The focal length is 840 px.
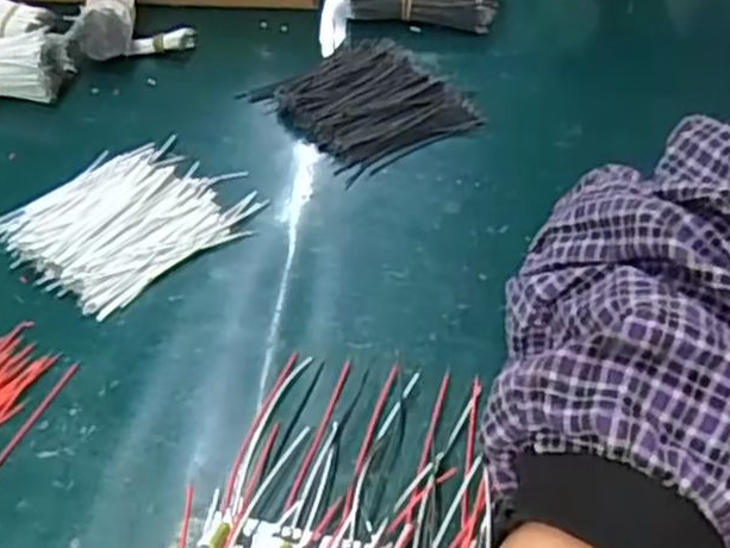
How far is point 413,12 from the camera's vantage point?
1.869 ft

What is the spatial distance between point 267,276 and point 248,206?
0.051 meters

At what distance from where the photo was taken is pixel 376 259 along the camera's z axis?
0.418 m

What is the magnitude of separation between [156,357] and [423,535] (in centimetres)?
14.0

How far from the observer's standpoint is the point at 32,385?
1.162 ft

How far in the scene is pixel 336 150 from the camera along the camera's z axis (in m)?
0.471

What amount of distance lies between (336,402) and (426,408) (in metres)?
0.038

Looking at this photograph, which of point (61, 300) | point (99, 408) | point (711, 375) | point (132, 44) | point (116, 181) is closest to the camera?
point (711, 375)

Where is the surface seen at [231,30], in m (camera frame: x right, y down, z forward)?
(-0.092, -0.169, 0.577)

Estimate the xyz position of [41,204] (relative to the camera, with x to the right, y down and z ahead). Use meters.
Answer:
(-0.170, -0.036, 0.429)

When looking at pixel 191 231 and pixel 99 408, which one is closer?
pixel 99 408

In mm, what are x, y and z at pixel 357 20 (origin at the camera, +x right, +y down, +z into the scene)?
(-5, -172, 573)

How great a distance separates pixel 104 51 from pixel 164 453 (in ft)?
0.995

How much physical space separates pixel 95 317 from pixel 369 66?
0.786 feet

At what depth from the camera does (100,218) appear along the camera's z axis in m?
0.418

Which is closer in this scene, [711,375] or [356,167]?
[711,375]

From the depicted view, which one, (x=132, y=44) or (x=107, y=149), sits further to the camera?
(x=132, y=44)

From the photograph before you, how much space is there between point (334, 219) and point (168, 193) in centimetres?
8.8

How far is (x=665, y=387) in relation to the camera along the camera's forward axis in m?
0.274

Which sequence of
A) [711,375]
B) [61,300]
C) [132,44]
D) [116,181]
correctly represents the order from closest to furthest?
[711,375] → [61,300] → [116,181] → [132,44]

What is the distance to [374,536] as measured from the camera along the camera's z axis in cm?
30.3

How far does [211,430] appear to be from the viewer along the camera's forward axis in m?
0.342

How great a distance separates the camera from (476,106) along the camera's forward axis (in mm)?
508
